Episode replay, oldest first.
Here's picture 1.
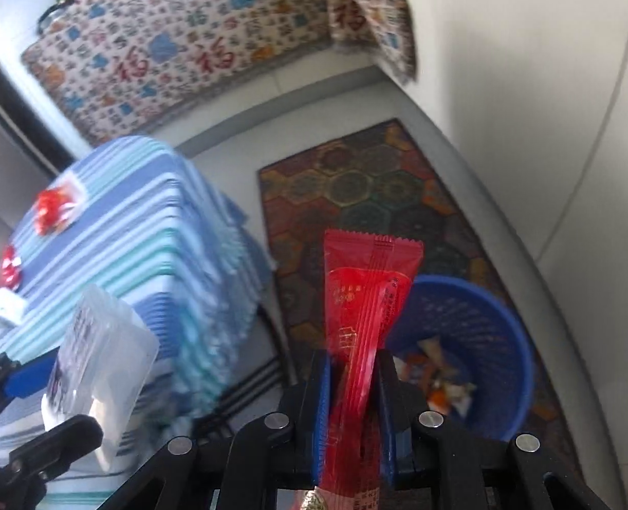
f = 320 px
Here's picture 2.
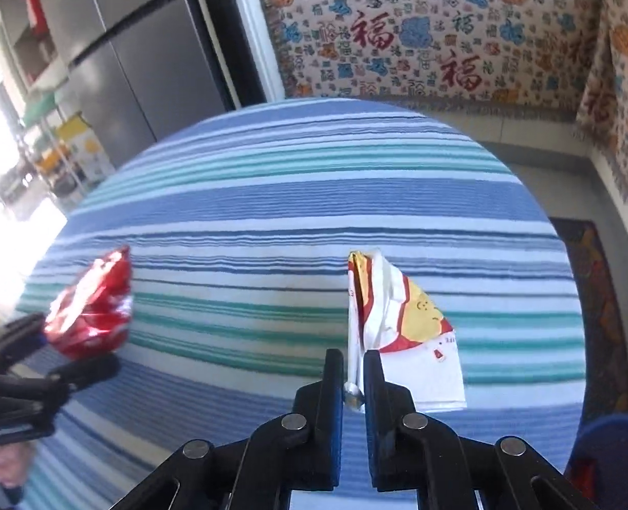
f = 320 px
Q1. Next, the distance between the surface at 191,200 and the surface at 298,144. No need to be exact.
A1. 13 centimetres

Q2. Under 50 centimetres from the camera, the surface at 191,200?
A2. yes

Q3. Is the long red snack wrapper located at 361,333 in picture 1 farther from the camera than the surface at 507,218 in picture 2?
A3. no

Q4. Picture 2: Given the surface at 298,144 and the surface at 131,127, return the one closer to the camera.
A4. the surface at 298,144

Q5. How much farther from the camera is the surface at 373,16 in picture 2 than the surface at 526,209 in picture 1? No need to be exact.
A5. 22 centimetres

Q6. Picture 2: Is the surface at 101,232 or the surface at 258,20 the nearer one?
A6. the surface at 101,232

